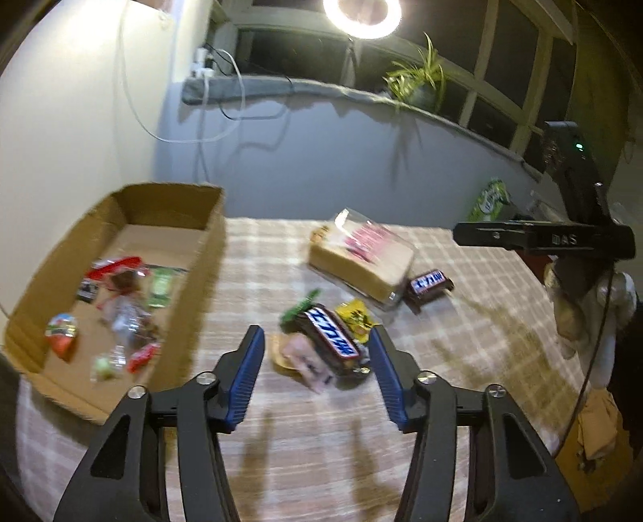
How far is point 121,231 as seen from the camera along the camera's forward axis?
0.255 meters

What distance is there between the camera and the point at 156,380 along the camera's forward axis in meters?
0.109

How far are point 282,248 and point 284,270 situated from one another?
0.038m

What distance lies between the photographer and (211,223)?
206 mm

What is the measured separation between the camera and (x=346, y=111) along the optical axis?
23.20 inches

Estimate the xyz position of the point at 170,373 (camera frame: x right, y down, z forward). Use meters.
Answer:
(-0.097, 0.071, 0.132)

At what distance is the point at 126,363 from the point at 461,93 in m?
2.008

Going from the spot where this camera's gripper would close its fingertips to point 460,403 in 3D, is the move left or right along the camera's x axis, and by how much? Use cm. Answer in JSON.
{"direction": "right", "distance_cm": 4.9}

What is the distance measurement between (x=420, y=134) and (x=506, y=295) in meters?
0.583

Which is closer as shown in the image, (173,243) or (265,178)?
(173,243)

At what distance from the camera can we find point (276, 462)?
12.7 centimetres

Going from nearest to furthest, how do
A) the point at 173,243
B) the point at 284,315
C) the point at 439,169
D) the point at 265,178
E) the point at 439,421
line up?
the point at 439,421, the point at 284,315, the point at 173,243, the point at 265,178, the point at 439,169

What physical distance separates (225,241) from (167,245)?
2.91 inches

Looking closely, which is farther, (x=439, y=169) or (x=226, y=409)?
(x=439, y=169)

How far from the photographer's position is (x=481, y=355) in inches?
8.71

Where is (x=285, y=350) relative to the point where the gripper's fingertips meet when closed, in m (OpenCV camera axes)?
(-0.023, 0.027, 0.045)

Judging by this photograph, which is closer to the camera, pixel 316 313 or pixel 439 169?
pixel 316 313

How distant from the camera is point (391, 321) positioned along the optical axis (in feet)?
0.796

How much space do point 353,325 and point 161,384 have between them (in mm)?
167

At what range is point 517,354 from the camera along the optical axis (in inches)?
8.82

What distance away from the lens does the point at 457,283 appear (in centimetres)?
31.1

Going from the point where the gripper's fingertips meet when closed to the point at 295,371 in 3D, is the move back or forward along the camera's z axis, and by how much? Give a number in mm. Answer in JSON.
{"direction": "forward", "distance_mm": 55}

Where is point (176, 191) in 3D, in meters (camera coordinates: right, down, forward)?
(-0.171, -0.092, 0.256)

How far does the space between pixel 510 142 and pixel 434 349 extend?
2.275 m

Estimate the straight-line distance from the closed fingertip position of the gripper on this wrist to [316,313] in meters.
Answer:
0.076

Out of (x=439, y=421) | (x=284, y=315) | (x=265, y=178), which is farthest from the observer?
(x=265, y=178)

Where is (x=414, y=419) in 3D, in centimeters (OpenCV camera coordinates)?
(2.9, 4.6, 6.1)
